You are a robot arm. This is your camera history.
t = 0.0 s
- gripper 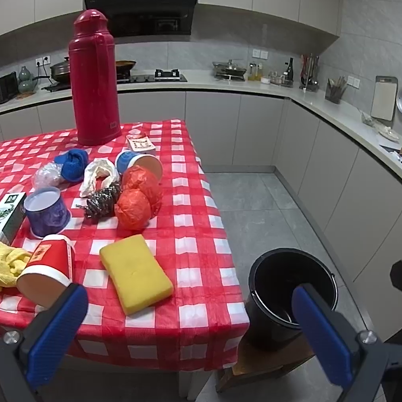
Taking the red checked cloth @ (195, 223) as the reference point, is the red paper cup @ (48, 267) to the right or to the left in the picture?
Left.
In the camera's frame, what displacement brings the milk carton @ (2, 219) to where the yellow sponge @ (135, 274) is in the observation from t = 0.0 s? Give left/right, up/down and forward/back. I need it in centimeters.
24.9 centimeters to the right; 6.5 centimeters down; 4.0 centimeters back.
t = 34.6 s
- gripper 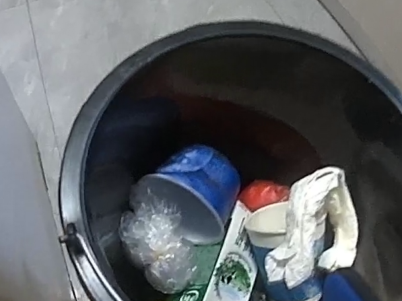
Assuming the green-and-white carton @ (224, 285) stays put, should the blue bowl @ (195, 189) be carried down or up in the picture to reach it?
Down.
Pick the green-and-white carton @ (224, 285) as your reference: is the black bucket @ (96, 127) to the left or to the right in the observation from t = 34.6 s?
Left.
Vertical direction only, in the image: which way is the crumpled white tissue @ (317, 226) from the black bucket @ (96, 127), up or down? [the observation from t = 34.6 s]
Down.
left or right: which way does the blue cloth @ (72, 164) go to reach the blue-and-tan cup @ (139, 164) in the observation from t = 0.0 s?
Right.
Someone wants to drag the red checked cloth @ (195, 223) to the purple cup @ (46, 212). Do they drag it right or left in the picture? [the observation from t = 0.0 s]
Left.
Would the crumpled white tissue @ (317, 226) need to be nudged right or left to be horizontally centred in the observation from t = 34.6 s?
Left.
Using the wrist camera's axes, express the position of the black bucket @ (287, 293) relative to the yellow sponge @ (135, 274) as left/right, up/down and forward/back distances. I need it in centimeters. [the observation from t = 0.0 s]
37.3 centimeters to the right; 17.1 centimeters down; 40.2 centimeters forward.
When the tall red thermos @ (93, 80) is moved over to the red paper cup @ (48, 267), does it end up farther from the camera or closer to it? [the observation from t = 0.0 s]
Closer.
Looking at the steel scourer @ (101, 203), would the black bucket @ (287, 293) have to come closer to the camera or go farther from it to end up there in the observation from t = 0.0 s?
Closer.
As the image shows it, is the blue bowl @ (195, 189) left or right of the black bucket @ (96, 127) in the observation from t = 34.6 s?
Right.
